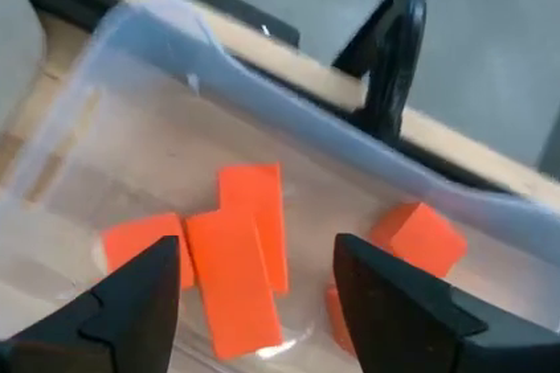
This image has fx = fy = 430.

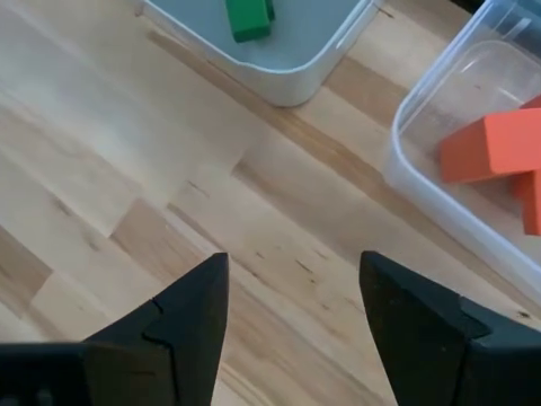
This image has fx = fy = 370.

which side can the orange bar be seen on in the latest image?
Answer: right
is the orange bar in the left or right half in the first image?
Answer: left
